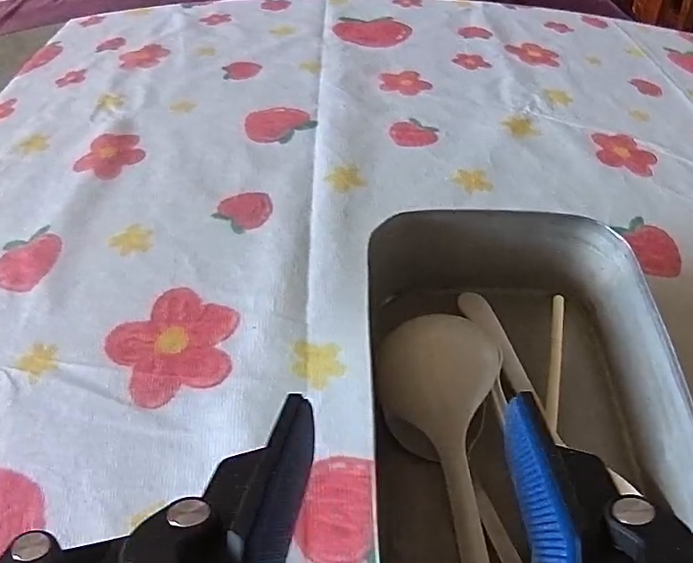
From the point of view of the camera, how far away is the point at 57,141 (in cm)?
38.6

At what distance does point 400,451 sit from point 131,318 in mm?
153

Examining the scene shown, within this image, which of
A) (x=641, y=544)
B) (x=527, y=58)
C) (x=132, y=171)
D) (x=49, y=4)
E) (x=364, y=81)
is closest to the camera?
(x=641, y=544)

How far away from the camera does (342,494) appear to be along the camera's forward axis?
0.210 metres

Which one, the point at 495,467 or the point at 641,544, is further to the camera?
the point at 495,467

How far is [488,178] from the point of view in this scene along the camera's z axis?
0.346 metres

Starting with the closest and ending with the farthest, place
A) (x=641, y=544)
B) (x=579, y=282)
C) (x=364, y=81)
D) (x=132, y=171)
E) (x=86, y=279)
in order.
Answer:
(x=641, y=544)
(x=579, y=282)
(x=86, y=279)
(x=132, y=171)
(x=364, y=81)

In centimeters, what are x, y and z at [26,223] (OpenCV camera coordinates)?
(-21.6, -3.7, 32.2)

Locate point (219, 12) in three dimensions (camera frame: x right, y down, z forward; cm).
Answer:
(-15.0, -30.1, 55.7)

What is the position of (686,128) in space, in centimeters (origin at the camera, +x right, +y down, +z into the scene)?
(29.9, -13.7, 40.6)

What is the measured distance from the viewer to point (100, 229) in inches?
12.44

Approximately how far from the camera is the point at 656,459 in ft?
0.640

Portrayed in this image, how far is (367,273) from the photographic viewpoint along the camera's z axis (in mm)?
220

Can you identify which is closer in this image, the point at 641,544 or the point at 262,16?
the point at 641,544

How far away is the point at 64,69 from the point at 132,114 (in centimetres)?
15.9

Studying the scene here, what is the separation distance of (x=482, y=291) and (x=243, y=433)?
0.136m

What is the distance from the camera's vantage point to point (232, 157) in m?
0.363

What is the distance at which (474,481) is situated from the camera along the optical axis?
20.7 centimetres

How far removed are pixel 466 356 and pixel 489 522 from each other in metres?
0.069

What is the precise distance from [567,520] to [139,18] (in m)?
0.658

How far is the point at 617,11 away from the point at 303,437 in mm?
1104

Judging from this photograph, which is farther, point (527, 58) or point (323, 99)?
point (527, 58)

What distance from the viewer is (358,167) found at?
1.157 feet
